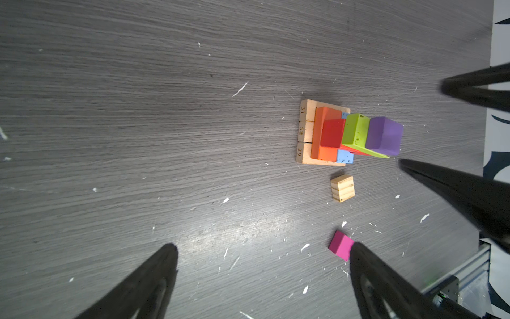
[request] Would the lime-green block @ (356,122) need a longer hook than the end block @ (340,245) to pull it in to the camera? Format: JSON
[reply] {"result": "no"}
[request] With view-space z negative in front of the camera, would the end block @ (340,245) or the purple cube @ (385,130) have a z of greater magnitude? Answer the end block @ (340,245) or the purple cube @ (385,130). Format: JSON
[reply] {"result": "the end block"}
